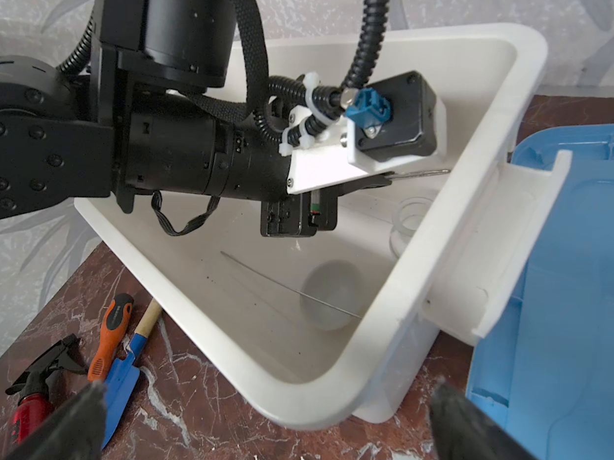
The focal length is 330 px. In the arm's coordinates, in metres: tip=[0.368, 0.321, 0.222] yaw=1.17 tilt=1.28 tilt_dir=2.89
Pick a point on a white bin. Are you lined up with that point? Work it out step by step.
White bin: at (314, 397)
Where the gripper would land if lowered straight down: (308, 431)
Error right in the image: about 0.004 m
Error up in the image: about 0.009 m
Image right, in the arm's axes = (cos(yaw), sin(yaw)) = (cos(1.17), sin(1.17)) = (0.390, 0.921)
Image up, in the arm's axes = (-sin(yaw), cos(yaw)) = (-0.921, 0.390)
Move = error right * image right + error up * image up = 0.004 * (0.390, 0.921) + 0.009 * (-0.921, 0.390) = (-0.007, 0.007) m
Goal = tip + move = (0.368, 0.321) + (-0.007, 0.007) = (0.361, 0.328) m
Length of the move = sqrt((-0.007)^2 + 0.007^2) = 0.010 m
Lined up (within 0.02 m)? 0.010 < 0.02, so yes
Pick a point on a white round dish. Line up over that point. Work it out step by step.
White round dish: at (333, 293)
Where the gripper would land if lowered straight down: (308, 431)
Error right in the image: about -0.015 m (measured in the arm's xy plane; from this camera angle, the point appears right of the landing spot)
Error up in the image: about 0.132 m
Image right, in the arm's axes = (cos(yaw), sin(yaw)) = (cos(1.17), sin(1.17)) = (0.390, 0.921)
Image up, in the arm's axes = (-sin(yaw), cos(yaw)) = (-0.921, 0.390)
Move = error right * image right + error up * image up = -0.015 * (0.390, 0.921) + 0.132 * (-0.921, 0.390) = (-0.127, 0.038) m
Goal = tip + move = (0.368, 0.321) + (-0.127, 0.038) = (0.241, 0.359) m
Length of the move = sqrt((-0.127)^2 + 0.038^2) = 0.133 m
Lined up already (within 0.02 m)? 0.133 >= 0.02, so no
